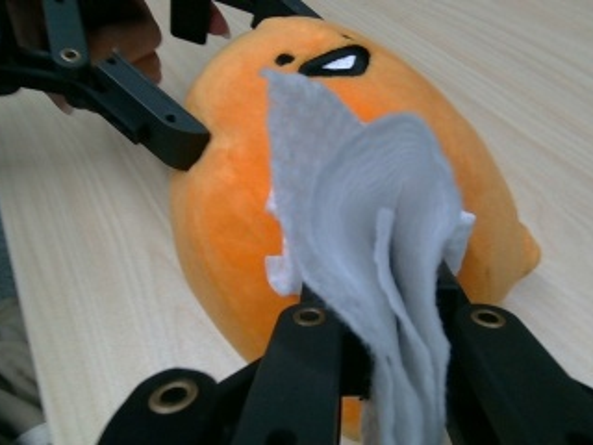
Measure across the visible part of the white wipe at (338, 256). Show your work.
Real size ≈ 4.4 cm
Opposite edges: (267, 258), (464, 254)
Apparent size = √((464 - 267)² + (258 - 254)²) = 197 px
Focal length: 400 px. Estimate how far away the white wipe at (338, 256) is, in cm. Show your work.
Depth = focal length × real size / apparent size = 400 × 4.4 / 197 = 8.9 cm
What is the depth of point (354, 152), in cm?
8.5
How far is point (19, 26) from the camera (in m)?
0.139
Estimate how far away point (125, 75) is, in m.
0.124
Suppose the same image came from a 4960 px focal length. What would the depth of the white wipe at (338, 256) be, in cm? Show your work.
Depth = focal length × real size / apparent size = 4960 × 4.4 / 197 = 110.8 cm
